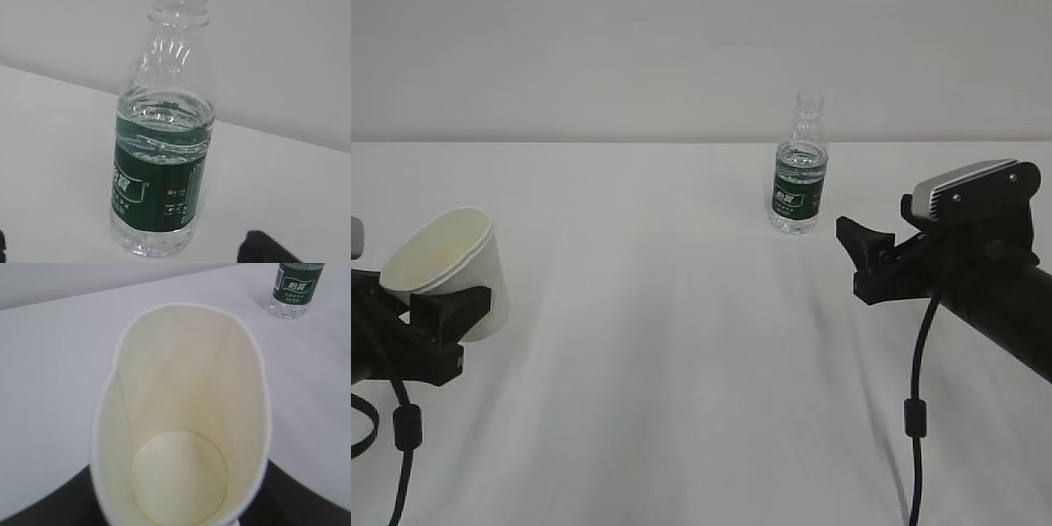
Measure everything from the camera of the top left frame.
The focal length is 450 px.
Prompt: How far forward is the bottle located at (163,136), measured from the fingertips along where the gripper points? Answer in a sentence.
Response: In the pointing direction, the distance still to close between the jaws and the bottle located at (163,136) is 13.9 cm.

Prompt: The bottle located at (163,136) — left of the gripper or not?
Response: No.

